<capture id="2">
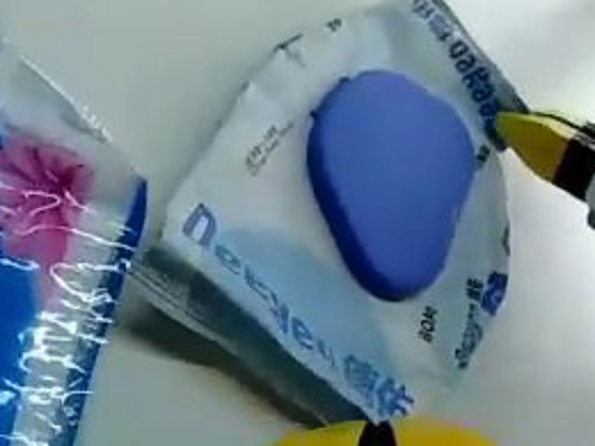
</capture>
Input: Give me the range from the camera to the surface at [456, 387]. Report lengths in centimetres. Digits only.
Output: 16.5
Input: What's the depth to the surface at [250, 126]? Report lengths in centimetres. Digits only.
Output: 15.2
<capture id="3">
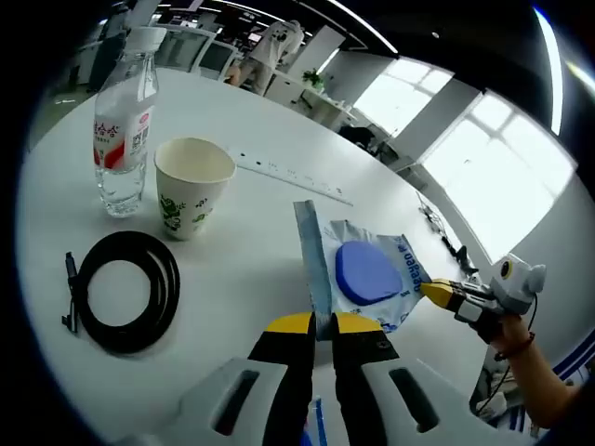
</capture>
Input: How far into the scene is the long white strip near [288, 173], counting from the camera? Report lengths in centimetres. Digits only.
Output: 36.2
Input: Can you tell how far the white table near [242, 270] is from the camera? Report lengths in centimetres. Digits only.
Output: 18.6
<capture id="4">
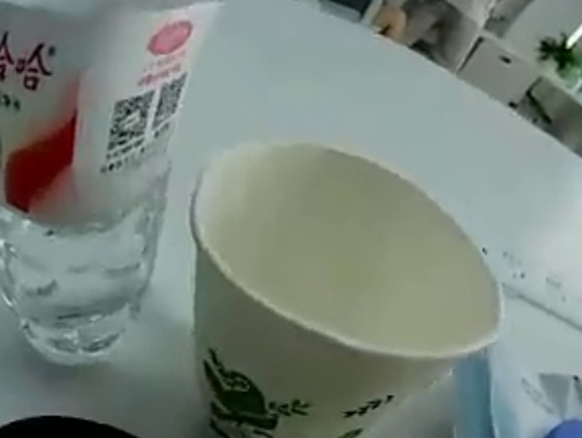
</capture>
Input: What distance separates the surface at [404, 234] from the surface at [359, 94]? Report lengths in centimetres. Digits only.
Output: 33.2
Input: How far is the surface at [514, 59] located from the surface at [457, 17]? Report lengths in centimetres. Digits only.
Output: 70.8
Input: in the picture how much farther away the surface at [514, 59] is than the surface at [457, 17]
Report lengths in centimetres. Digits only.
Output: 41.8
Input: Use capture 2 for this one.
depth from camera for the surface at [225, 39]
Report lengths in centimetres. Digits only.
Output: 17.2
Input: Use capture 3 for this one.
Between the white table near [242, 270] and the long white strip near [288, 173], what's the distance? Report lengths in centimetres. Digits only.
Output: 23.0
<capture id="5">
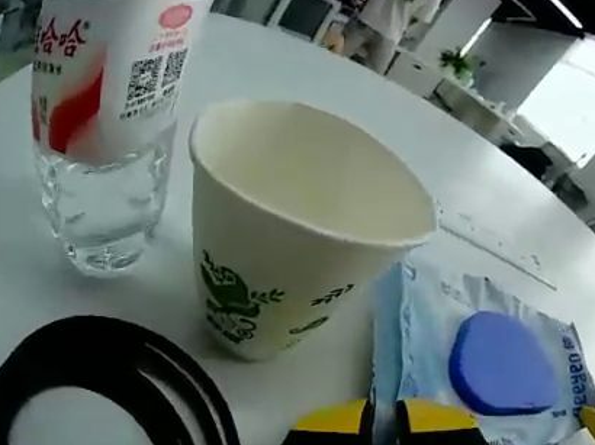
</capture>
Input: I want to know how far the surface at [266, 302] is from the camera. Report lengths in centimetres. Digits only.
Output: 8.1
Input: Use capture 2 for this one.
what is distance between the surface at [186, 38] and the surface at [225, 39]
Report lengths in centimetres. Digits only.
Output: 1.6
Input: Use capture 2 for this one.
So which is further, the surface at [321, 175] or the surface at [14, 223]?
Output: surface at [321, 175]
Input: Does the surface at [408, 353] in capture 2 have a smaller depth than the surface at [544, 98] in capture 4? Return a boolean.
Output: True
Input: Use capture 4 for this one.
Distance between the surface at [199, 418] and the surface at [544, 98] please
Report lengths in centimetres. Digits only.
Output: 485.4
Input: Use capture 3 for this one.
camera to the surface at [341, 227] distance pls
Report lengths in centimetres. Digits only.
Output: 20.9
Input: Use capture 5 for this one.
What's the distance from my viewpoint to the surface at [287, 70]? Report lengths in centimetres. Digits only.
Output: 41.8
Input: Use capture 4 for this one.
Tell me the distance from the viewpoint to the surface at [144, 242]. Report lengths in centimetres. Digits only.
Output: 12.3
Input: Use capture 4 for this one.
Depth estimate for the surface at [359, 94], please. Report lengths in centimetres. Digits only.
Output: 41.7
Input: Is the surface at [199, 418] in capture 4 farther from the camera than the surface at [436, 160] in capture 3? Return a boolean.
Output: False
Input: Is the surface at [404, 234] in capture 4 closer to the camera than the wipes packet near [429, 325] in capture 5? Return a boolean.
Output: True
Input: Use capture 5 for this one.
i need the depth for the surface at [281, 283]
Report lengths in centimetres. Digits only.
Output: 7.5
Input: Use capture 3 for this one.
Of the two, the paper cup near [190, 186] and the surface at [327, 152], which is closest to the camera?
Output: paper cup near [190, 186]
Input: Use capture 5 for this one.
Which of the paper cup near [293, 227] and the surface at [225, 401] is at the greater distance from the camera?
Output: surface at [225, 401]
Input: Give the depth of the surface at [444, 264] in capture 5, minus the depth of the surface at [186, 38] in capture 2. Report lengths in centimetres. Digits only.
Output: 4.7
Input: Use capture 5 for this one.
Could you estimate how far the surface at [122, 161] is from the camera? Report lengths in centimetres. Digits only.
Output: 8.4
